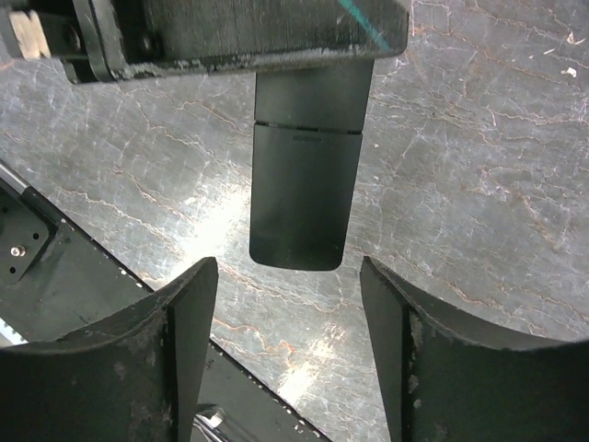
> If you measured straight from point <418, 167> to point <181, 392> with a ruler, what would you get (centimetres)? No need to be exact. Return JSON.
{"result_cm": 25}
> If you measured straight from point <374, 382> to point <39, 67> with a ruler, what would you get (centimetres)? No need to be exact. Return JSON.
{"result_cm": 41}
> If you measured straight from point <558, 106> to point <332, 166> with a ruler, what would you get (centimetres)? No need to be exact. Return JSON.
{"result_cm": 25}
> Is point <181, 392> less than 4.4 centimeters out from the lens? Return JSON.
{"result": false}
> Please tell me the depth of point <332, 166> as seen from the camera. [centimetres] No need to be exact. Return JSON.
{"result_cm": 13}
